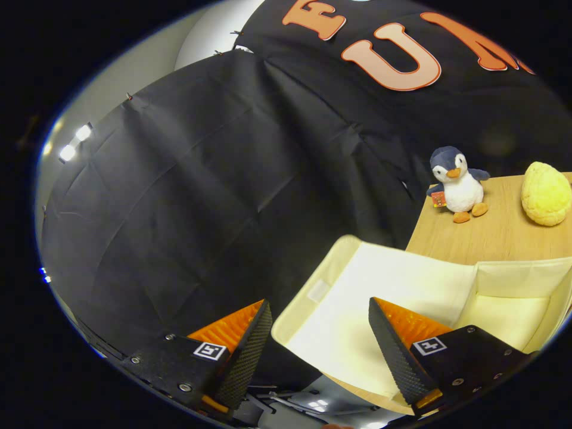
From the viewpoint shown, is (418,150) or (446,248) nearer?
(446,248)

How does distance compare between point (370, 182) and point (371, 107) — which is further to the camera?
point (370, 182)

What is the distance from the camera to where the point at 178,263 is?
582mm

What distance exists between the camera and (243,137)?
702mm

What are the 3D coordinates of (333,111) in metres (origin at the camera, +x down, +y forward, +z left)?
(-0.546, 0.765, -0.196)

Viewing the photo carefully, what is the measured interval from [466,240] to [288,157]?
2.302 feet

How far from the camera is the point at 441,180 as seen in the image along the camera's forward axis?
38.0 centimetres

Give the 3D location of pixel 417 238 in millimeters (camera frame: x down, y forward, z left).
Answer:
(82, 491, -396)

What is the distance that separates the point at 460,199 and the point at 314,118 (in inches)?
27.45

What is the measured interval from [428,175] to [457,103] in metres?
0.447

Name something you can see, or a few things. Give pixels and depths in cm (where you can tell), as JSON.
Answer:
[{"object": "wooden table", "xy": [495, 238]}, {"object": "plush penguin", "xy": [458, 185], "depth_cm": 34.7}, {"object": "yellow bun-shaped soft toy", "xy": [546, 193]}, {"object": "cream fabric storage box", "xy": [525, 280]}]

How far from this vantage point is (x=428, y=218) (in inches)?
19.97

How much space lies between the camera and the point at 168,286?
55.6 cm

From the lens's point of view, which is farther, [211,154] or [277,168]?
[277,168]

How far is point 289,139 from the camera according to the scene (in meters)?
0.768

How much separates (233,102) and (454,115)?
0.858 m

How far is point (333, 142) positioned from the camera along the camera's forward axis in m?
0.808

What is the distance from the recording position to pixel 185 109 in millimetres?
618
